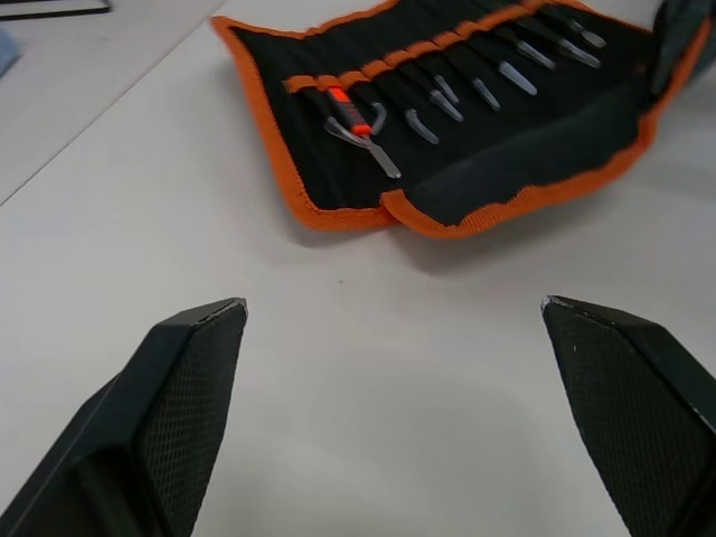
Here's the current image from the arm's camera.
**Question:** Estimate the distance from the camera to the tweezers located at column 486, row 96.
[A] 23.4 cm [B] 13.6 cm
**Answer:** [A]

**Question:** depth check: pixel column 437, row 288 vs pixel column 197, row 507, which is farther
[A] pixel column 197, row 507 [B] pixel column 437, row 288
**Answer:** [B]

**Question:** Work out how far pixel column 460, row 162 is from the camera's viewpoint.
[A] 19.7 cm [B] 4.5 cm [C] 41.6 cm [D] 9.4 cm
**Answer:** [A]

